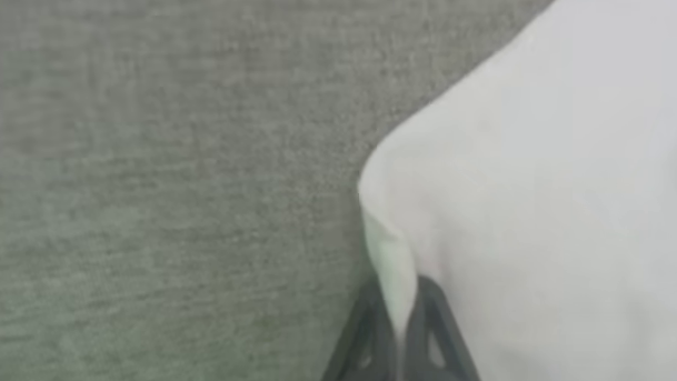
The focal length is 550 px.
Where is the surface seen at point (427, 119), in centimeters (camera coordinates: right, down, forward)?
(1.6, -1.3, 10.0)

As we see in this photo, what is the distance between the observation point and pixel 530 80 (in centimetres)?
10.3

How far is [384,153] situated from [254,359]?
4.3cm

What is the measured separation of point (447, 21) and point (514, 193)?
34mm

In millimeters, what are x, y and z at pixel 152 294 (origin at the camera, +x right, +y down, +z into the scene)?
(-30, 17, 94)

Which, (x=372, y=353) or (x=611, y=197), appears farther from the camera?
(x=611, y=197)

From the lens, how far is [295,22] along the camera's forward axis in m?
0.10

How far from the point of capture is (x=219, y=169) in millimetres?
96

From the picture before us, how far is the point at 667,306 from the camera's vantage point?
0.10 metres

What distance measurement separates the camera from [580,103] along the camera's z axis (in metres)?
0.10

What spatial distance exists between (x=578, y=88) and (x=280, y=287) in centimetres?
6.9

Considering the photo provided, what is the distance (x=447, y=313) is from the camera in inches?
3.47

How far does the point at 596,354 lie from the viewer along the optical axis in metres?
0.10

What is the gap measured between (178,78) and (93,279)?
0.117 ft

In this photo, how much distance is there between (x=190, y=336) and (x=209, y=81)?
4.3 centimetres

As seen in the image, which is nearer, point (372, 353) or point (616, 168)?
point (372, 353)

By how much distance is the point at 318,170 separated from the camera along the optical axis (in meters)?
0.10

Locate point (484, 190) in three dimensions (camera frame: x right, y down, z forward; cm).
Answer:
(2.7, 0.0, 10.2)

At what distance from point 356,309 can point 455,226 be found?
0.081 feet

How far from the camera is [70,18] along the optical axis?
97mm
